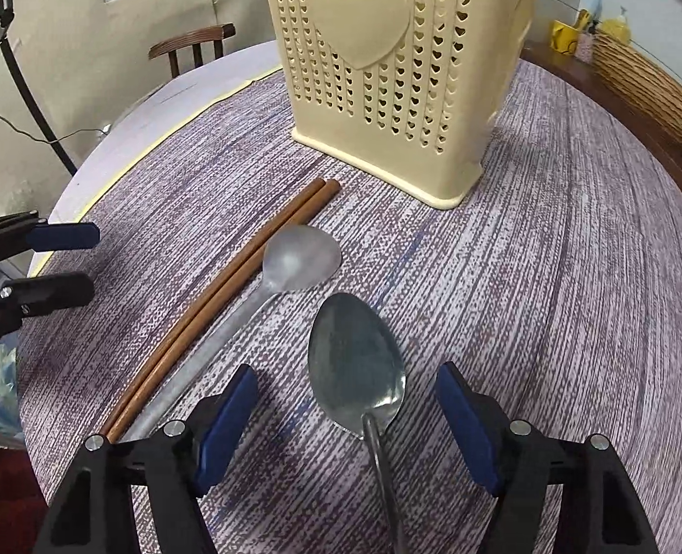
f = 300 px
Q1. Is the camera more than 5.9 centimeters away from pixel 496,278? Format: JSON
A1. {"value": true}

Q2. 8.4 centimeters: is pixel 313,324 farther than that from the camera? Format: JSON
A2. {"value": true}

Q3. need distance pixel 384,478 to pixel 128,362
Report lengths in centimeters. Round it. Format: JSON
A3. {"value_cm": 14}

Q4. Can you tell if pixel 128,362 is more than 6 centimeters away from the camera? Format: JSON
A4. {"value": true}

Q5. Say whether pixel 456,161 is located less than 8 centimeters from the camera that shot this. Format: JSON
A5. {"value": false}

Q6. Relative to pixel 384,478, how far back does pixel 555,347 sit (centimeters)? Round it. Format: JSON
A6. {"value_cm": 2}

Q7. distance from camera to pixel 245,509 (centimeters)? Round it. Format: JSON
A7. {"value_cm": 9}

